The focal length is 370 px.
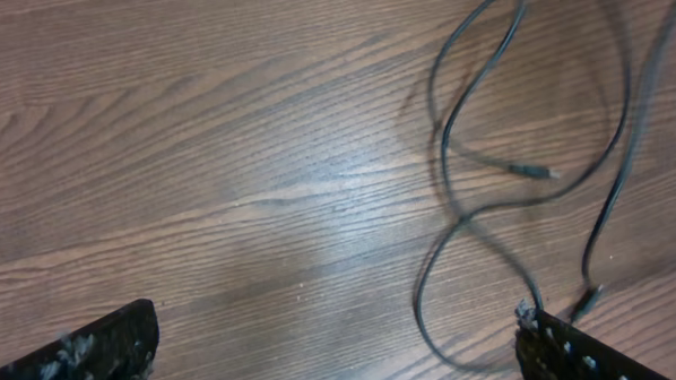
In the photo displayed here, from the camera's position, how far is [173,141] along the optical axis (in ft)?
1.050

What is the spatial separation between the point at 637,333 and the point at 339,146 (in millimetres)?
320

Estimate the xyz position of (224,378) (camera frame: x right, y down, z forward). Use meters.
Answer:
(-0.092, 0.152, 0.296)

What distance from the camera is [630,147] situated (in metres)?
0.352

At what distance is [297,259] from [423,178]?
0.436ft

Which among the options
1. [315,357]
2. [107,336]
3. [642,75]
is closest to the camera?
[107,336]

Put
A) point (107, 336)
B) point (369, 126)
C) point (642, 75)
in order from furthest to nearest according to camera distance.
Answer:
point (642, 75) → point (369, 126) → point (107, 336)

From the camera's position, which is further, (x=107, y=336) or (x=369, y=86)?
(x=369, y=86)

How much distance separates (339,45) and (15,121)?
0.287 meters

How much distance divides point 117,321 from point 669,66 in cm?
50.8

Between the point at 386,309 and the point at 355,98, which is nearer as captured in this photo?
the point at 386,309

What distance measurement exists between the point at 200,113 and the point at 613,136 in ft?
1.286

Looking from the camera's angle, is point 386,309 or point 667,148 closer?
point 386,309

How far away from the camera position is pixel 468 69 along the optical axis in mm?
351

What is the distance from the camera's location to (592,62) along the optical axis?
1.190 ft

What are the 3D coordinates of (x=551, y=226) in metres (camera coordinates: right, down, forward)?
(0.197, 0.034, 0.335)

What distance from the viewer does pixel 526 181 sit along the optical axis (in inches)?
13.36

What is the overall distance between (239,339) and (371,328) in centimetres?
11.0

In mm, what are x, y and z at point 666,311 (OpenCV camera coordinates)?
(305, 113, 332)

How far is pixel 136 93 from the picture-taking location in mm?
324

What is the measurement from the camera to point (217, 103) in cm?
32.8

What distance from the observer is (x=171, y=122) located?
0.322 metres

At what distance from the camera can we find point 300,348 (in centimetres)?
30.3
